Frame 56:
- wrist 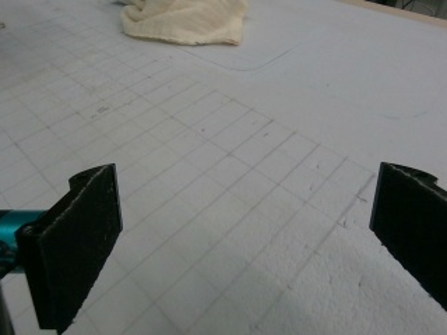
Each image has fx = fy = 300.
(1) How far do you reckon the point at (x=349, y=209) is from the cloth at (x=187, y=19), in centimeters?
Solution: 24.7 centimetres
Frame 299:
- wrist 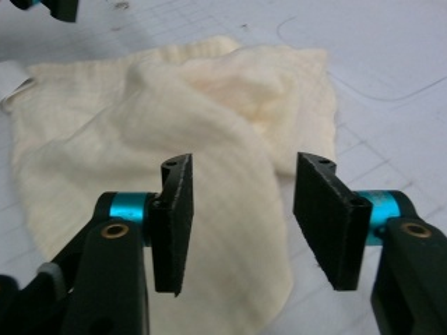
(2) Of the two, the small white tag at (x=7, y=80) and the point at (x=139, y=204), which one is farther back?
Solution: the small white tag at (x=7, y=80)
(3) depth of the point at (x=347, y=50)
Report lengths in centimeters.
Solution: 26.9 centimetres
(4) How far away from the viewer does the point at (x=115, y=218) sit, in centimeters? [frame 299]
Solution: 7.3 centimetres
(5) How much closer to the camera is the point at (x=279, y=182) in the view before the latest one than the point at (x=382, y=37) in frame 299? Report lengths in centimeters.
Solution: 9.5 centimetres
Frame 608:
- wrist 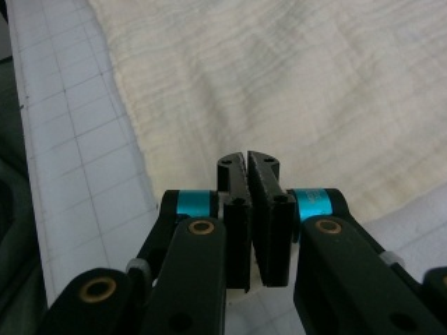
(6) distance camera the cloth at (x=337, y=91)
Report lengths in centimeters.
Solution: 14.7 centimetres
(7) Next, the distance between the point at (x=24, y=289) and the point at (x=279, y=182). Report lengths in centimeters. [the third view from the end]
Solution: 14.1 centimetres
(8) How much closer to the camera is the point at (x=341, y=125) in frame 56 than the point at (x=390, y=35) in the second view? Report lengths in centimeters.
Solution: 5.7 centimetres
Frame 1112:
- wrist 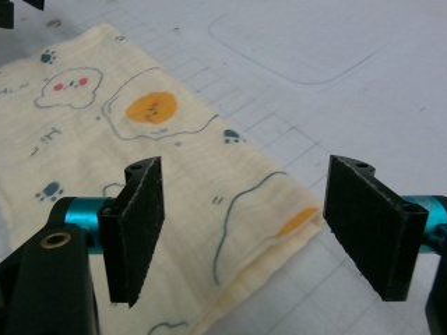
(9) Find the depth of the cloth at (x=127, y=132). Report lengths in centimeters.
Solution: 20.3 centimetres
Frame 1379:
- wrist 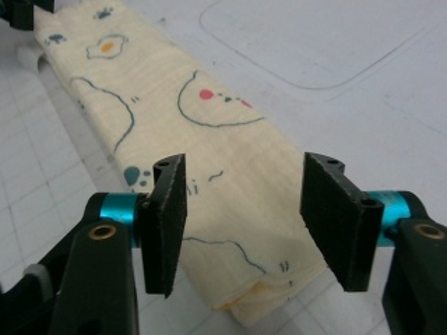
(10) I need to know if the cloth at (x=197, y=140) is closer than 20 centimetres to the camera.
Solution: yes
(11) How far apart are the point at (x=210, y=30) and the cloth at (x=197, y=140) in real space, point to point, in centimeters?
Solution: 13.0 centimetres
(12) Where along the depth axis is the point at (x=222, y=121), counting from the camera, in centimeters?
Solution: 15.0 centimetres
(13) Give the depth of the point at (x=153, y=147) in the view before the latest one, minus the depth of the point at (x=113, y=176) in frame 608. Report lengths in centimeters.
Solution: 5.0 centimetres
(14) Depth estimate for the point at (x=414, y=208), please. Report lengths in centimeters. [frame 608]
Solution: 11.5 centimetres
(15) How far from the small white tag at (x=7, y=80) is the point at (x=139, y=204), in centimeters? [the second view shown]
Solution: 27.4 centimetres
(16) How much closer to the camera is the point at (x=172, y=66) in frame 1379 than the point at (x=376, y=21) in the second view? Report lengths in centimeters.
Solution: 11.7 centimetres
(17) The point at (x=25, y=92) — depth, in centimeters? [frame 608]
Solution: 17.8 centimetres
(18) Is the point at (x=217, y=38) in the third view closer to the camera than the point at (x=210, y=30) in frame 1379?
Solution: yes
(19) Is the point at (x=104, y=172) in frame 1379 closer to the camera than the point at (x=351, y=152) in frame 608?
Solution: no
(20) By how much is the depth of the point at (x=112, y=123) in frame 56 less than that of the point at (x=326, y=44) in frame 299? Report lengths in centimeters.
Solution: 5.6 centimetres
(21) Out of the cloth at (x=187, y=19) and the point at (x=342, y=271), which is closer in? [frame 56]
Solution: the point at (x=342, y=271)
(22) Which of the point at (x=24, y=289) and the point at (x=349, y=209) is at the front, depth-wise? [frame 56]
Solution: the point at (x=24, y=289)
